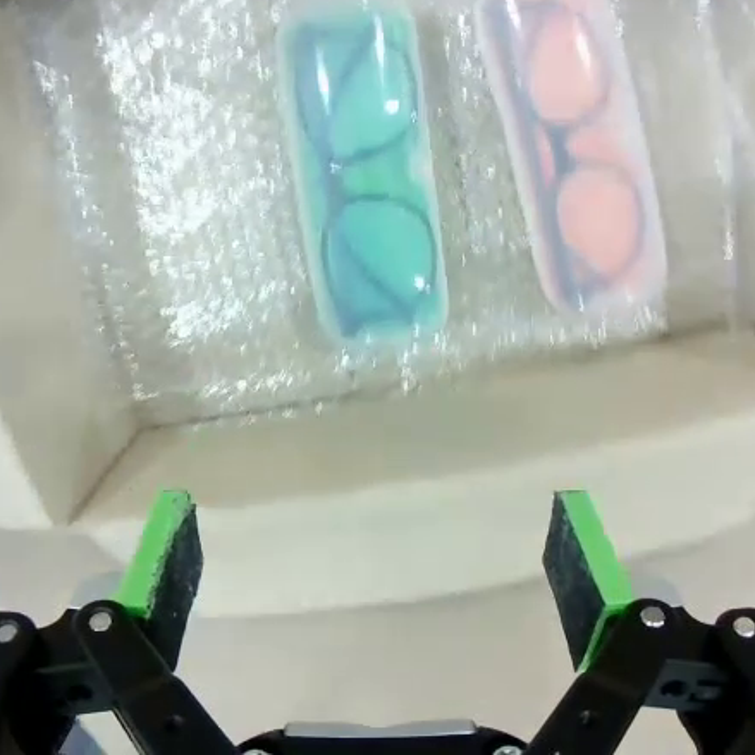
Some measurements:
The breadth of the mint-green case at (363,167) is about six centimetres.
